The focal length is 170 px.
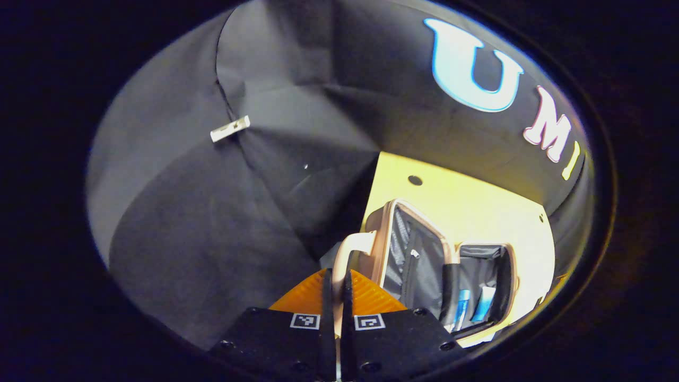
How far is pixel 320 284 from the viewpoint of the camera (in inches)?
4.24

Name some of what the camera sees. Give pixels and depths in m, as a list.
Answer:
- suitcase lid [418, 254]: 0.228 m

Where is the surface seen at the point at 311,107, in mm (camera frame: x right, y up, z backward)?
(-96, 295, -445)

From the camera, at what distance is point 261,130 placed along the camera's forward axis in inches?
16.64

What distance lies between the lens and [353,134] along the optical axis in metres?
0.521

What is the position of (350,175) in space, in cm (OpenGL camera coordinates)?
(2.7, 8.3, -64.6)

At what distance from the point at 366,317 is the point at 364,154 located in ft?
1.889

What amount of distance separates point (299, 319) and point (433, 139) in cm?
56.3

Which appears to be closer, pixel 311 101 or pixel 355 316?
pixel 355 316

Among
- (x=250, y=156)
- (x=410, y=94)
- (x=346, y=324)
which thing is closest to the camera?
(x=346, y=324)

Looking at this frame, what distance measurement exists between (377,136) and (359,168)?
0.171m

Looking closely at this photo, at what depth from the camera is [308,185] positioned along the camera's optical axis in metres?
0.621

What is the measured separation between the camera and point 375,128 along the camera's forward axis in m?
0.485

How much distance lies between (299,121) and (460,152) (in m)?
0.533

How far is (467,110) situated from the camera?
317 mm

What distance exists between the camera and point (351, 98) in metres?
0.407

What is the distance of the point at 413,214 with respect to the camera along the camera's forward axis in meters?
0.245
